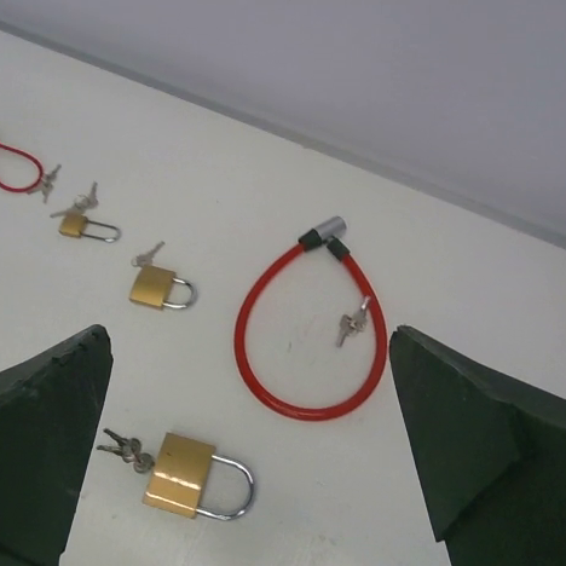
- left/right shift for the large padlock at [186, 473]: 0.064 meters left
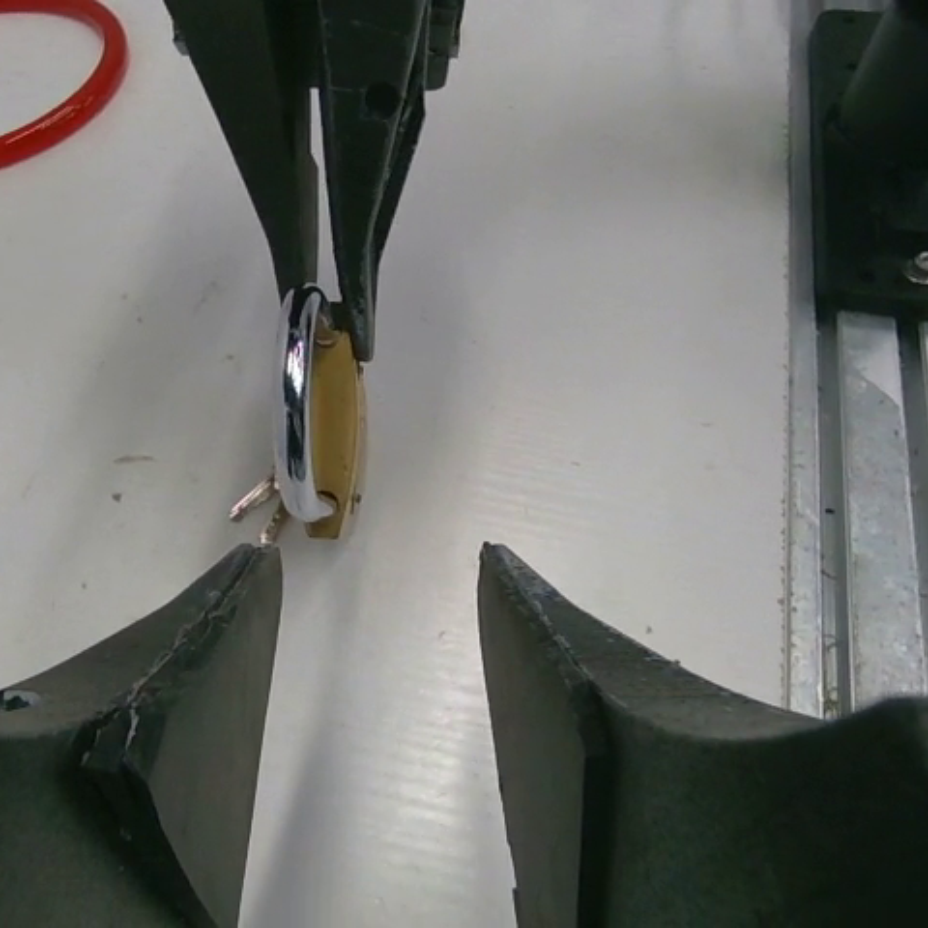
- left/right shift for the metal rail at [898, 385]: 0.194 meters right
